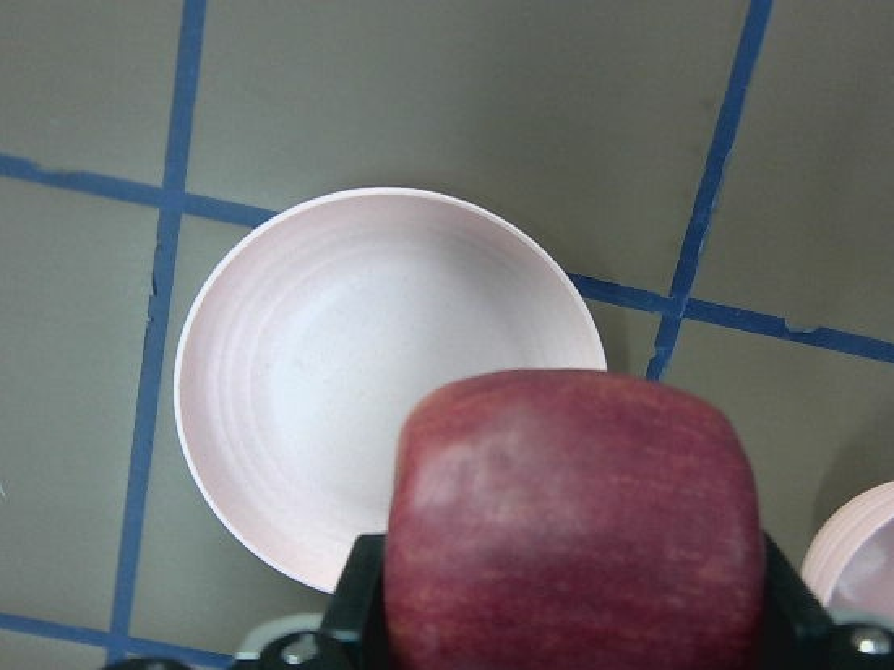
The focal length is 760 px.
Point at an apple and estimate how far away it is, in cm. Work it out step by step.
Pixel: (576, 560)
Endpoints: (387, 553), (762, 585)
Apparent size = √((762 − 387)² + (585 − 553)²) = 376 px
True size ≈ 6.3 cm
Distance = focal length × true size ÷ apparent size = 760 × 6.3 ÷ 376 = 12.7 cm
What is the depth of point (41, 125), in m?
0.339
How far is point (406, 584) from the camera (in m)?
0.125
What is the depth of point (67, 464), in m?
0.380
